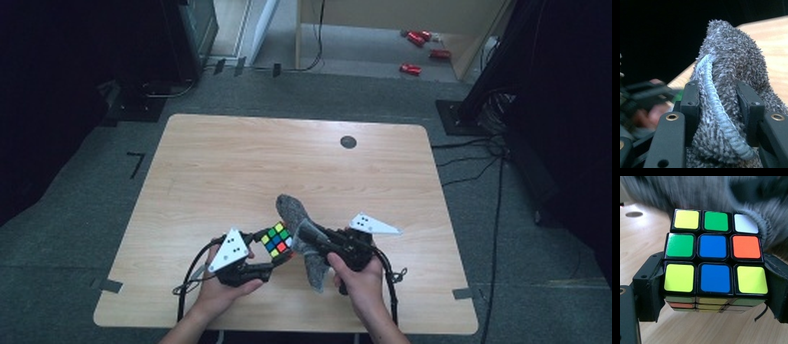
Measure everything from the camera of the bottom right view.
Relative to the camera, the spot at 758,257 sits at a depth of 8.8 cm.
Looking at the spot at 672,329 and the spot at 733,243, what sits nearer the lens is the spot at 733,243.
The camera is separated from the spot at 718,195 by 11.3 cm.
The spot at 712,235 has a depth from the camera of 9.3 cm.
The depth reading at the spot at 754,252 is 8.9 cm.
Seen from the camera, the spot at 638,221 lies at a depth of 39.5 cm.
